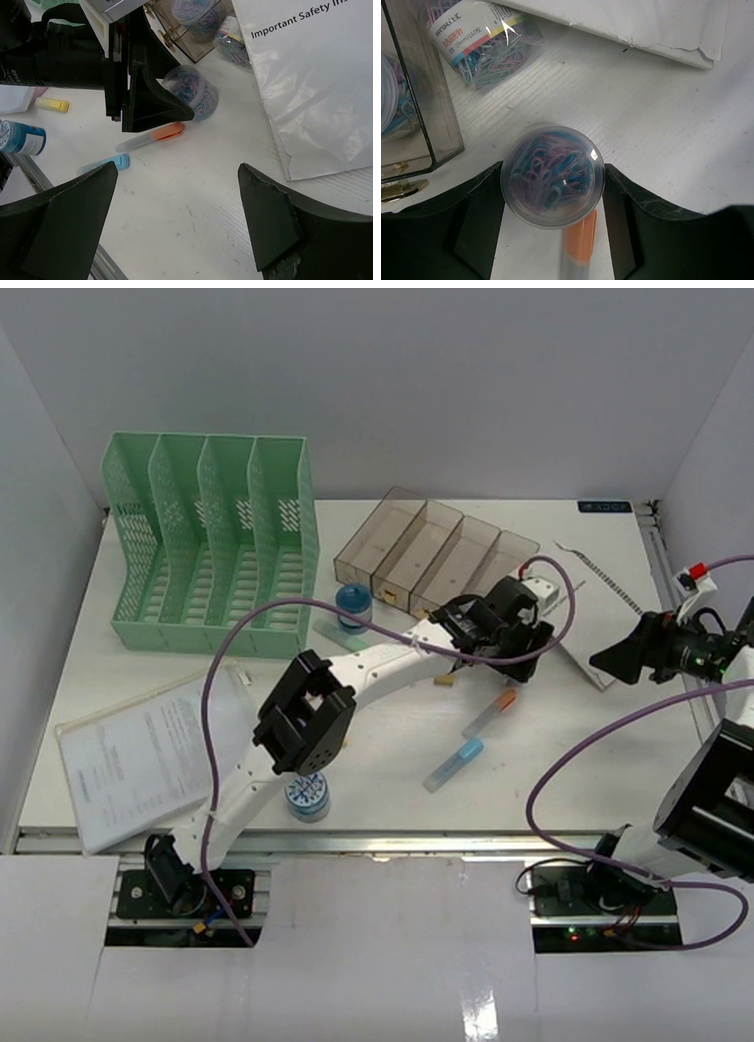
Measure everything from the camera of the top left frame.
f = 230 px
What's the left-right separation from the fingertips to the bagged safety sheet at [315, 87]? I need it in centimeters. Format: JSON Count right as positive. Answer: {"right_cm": 13.5}
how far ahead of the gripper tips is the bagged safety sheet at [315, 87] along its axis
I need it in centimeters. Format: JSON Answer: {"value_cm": 10.8}
